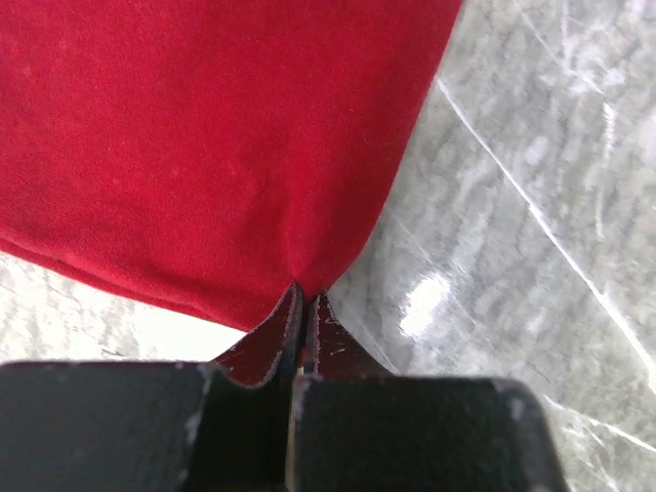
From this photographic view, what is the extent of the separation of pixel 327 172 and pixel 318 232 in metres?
0.021

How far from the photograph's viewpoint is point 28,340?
0.170 meters

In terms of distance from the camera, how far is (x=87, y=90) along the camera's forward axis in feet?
0.465

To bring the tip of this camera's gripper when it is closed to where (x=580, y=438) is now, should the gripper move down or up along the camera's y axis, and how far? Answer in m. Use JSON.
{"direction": "down", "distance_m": 0.058}

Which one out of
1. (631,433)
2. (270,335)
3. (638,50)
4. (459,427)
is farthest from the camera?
(631,433)

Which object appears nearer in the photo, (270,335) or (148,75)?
(270,335)

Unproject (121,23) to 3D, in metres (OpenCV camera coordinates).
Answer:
(-0.070, -0.076, 0.134)

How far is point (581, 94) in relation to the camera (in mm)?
134

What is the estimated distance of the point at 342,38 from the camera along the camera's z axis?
13.1 centimetres

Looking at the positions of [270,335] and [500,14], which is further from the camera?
[500,14]

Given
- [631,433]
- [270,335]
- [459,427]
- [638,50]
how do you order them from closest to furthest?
[459,427]
[270,335]
[638,50]
[631,433]

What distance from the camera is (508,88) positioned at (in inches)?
5.33

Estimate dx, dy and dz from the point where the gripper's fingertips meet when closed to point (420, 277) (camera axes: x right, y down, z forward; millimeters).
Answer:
(41, -7, 1)

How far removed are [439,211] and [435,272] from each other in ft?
0.074

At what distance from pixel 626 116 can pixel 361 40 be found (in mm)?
93

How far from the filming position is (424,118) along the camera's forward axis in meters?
0.140

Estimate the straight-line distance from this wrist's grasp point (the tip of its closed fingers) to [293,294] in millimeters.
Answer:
16

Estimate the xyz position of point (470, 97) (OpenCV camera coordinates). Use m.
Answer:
(0.050, -0.052, 0.137)

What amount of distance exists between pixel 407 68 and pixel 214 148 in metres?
0.072

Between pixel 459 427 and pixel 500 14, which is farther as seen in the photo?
pixel 500 14

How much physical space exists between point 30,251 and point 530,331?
0.198 m

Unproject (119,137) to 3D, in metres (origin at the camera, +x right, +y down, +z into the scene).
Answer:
(-0.075, -0.040, 0.144)

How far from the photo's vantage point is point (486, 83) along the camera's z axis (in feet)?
0.445

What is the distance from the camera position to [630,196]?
0.139 meters

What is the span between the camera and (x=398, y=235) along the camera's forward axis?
0.148 metres

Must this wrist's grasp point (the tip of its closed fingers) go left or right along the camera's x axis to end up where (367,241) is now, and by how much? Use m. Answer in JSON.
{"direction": "right", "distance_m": 0.021}

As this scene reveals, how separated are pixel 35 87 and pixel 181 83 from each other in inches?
2.18
